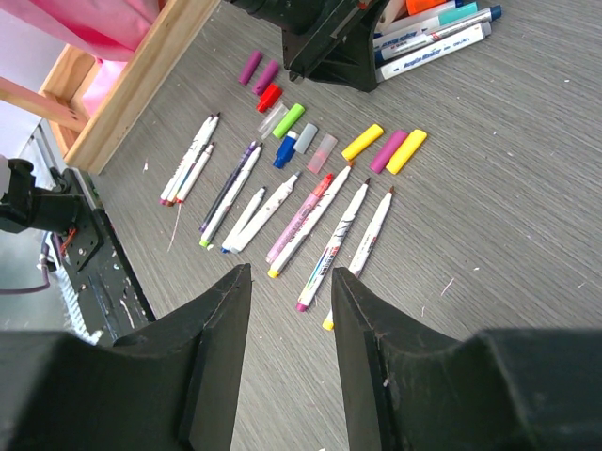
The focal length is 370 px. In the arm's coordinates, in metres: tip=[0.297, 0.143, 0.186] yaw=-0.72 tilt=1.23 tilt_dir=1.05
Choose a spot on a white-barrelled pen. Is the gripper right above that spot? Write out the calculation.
White-barrelled pen: pixel (258, 197)
Spot straight below the gripper: (401, 308)
Error right in the image ≈ -0.140 m
Error up in the image ≈ 0.122 m
Image right, in the arm's axes = (cos(yaw), sin(yaw)) = (cos(-0.72), sin(-0.72)) = (0.752, -0.659)
Image up, in the arm's axes = (-sin(yaw), cos(yaw)) = (0.659, 0.752)
Move = error right · image right + error up · image up = -0.140 · (0.752, -0.659) + 0.122 · (0.659, 0.752) = (-0.025, 0.184) m
New position = tip + move = (0.297, 0.143) + (-0.025, 0.184) = (0.272, 0.327) m
Length of the move = √((-0.025)² + 0.184²) = 0.186 m
Lined up (within 0.02 m)? 0.186 ≥ 0.02, so no
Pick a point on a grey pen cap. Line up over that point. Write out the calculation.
Grey pen cap: pixel (306, 136)
Spot straight below the gripper: (401, 308)
Error right in the image ≈ -0.078 m
Error up in the image ≈ 0.174 m
Image right, in the arm's axes = (cos(yaw), sin(yaw)) = (cos(-0.72), sin(-0.72)) = (0.752, -0.659)
Image up, in the arm's axes = (-sin(yaw), cos(yaw)) = (0.659, 0.752)
Move = error right · image right + error up · image up = -0.078 · (0.752, -0.659) + 0.174 · (0.659, 0.752) = (0.056, 0.182) m
New position = tip + move = (0.297, 0.143) + (0.056, 0.182) = (0.353, 0.325) m
Length of the move = √(0.056² + 0.182²) = 0.190 m
Lined up to begin with (within 0.02 m)? 0.190 ≥ 0.02, so no
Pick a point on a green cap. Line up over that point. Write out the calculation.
Green cap: pixel (297, 110)
Spot straight below the gripper: (401, 308)
Error right in the image ≈ -0.086 m
Error up in the image ≈ 0.206 m
Image right, in the arm's axes = (cos(yaw), sin(yaw)) = (cos(-0.72), sin(-0.72)) = (0.752, -0.659)
Image up, in the arm's axes = (-sin(yaw), cos(yaw)) = (0.659, 0.752)
Move = error right · image right + error up · image up = -0.086 · (0.752, -0.659) + 0.206 · (0.659, 0.752) = (0.071, 0.212) m
New position = tip + move = (0.297, 0.143) + (0.071, 0.212) = (0.368, 0.355) m
Length of the move = √(0.071² + 0.212²) = 0.224 m
Lined up to begin with (within 0.02 m)? 0.224 ≥ 0.02, so no
